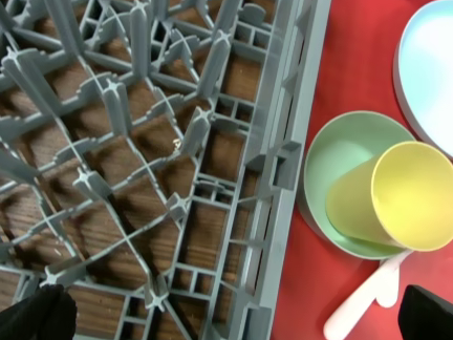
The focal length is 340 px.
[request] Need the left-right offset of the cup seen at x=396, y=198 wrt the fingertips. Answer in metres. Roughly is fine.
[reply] right: 0.13 metres
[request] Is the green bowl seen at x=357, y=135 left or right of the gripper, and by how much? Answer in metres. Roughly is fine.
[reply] right: 0.11 metres
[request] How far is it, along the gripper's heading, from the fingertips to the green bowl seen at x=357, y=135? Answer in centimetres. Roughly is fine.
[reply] 22 centimetres
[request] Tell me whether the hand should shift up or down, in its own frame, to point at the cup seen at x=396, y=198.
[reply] down
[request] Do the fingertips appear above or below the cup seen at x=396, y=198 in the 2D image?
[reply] below
